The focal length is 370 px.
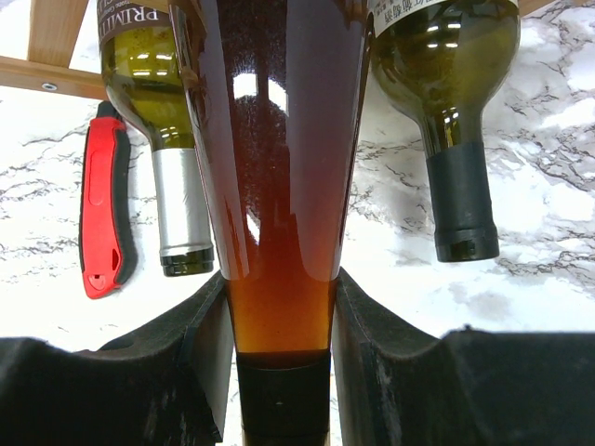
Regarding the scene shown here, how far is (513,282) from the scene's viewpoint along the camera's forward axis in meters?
0.257

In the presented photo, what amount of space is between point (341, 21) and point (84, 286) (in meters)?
0.272

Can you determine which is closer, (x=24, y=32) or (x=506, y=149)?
(x=506, y=149)

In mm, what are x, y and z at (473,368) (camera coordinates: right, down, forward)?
(15, 13, 32)

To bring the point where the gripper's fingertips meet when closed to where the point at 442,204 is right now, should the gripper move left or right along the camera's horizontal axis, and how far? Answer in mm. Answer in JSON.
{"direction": "right", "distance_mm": 78}

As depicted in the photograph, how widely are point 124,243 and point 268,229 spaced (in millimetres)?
217

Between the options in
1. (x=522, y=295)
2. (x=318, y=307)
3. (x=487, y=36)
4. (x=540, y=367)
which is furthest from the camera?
(x=522, y=295)

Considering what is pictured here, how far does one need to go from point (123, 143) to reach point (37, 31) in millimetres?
115

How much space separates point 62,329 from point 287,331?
0.269 meters

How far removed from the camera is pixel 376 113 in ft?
0.902

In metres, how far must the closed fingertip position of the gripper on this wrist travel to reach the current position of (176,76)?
0.117

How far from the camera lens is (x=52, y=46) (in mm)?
191

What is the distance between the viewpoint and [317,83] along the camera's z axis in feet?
0.306

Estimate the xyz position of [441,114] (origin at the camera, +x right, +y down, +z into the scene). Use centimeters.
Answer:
(7.2, -5.7, 18.5)

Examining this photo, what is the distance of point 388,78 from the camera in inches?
7.76

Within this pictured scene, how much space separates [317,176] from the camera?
4.04 inches

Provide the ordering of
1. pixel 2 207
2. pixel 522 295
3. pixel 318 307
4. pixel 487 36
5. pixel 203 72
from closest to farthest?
pixel 203 72, pixel 318 307, pixel 487 36, pixel 522 295, pixel 2 207

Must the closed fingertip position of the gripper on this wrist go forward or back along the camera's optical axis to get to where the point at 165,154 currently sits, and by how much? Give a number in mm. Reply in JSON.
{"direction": "forward", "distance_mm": 46}

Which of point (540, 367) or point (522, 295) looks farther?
point (522, 295)

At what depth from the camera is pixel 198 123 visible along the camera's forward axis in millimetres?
100

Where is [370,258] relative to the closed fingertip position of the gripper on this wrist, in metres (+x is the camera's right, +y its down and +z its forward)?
(0.058, 0.005, 0.121)

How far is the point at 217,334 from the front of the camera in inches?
3.79

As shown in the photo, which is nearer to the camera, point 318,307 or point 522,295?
point 318,307

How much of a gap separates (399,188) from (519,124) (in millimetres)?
97

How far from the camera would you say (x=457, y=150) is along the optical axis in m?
0.182

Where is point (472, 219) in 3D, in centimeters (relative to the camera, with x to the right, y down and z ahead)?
(8.3, -0.3, 17.6)

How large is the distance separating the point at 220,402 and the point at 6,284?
307 mm
